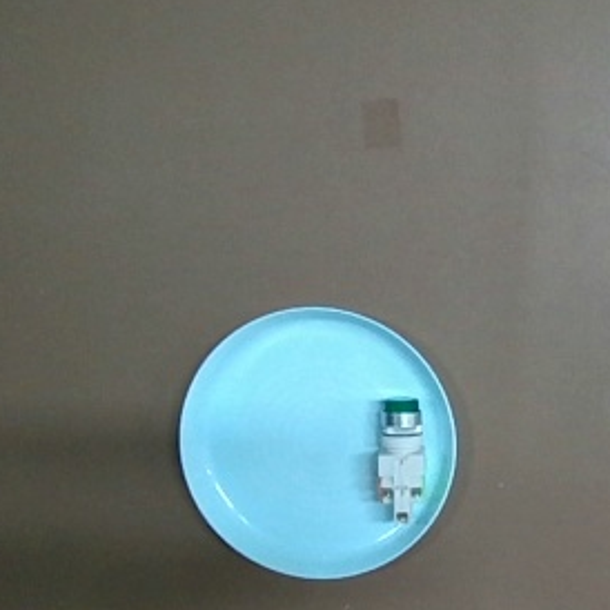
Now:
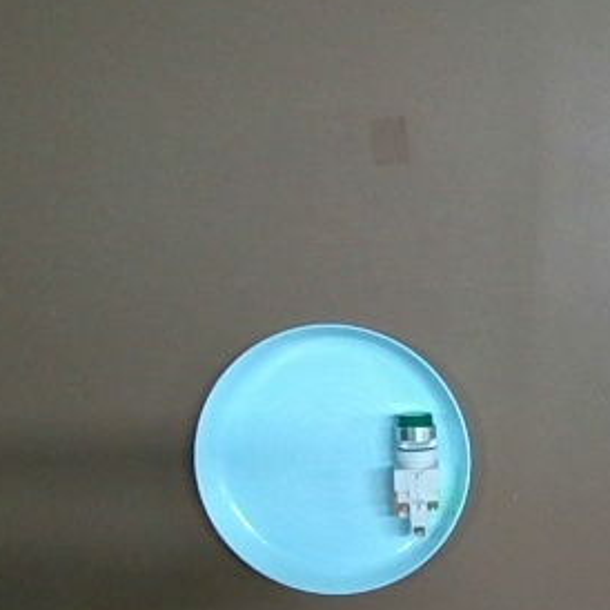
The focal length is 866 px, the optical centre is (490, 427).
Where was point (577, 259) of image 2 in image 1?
[568, 247]
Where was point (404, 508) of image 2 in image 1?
[387, 494]
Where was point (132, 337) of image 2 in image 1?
[119, 316]
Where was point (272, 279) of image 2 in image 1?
[261, 261]
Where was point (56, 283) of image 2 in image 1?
[45, 260]
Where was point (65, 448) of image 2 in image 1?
[51, 426]
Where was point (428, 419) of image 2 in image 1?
[414, 405]
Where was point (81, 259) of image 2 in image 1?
[70, 236]
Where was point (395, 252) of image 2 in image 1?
[384, 236]
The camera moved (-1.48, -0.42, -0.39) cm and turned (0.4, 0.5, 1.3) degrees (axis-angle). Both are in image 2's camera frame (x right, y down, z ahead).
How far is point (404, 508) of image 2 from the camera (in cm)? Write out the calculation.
Match in image 1: (387, 494)
Lens distortion: small
Without the rotation = (387, 494) rotated by (-0.4, -0.5, -1.3) degrees = (381, 503)
Shift in x = 381 − 404 = -23 px
Pixels from centre = 381 − 490 = -109 px
Depth = (focal length × move right − pixels from centre × move ahead) ÷ shift = (866 × (-1.48) − (-109) × (-0.39)) ÷ (-23) = (-1281.68 − 42.51) ÷ (-23) = -1324.19 ÷ (-23) = 57.6 cm
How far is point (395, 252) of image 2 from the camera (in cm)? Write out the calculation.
Match in image 1: (384, 236)
Lens distortion: small
Without the rotation = (384, 236) rotated by (-0.4, -0.5, -1.3) degrees = (372, 245)
Shift in x = 372 − 395 = -23 px
Pixels from centre = 372 − 490 = -118 px
Depth = (focal length × move right − pixels from centre × move ahead) ÷ shift = (866 × (-1.48) − (-118) × (-0.39)) ÷ (-23) = (-1281.68 − 46.02) ÷ (-23) = -1327.7 ÷ (-23) = 57.7 cm
